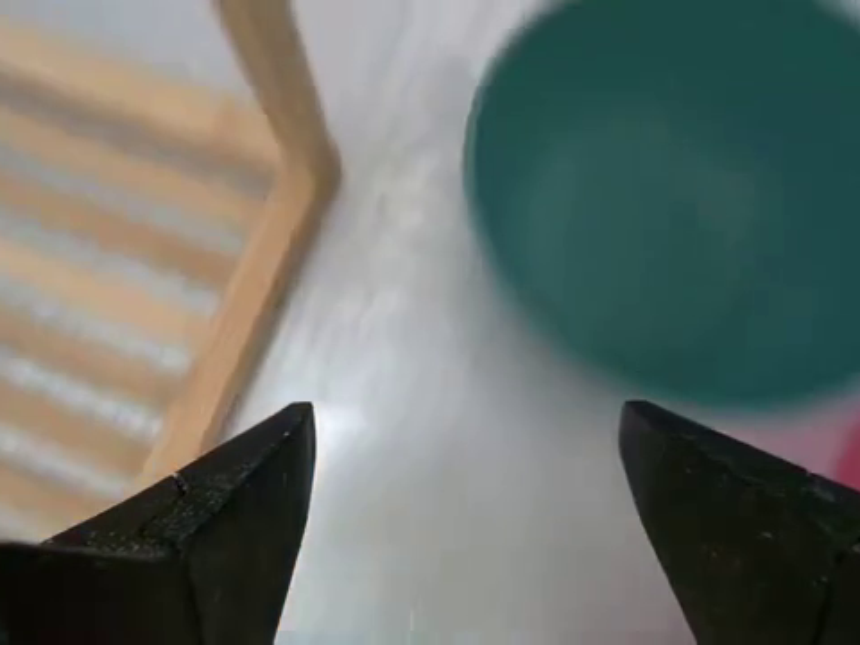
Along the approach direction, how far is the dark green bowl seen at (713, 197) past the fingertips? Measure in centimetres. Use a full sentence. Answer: The along-axis distance from the fingertips to the dark green bowl seen at (713, 197) works out to 15.9 cm.
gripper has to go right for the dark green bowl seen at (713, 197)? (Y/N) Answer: Y.
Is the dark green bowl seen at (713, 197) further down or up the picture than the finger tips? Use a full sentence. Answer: The dark green bowl seen at (713, 197) is further up in the picture.
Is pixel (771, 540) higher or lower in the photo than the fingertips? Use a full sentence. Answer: In the photo, pixel (771, 540) appears lower than the fingertips.
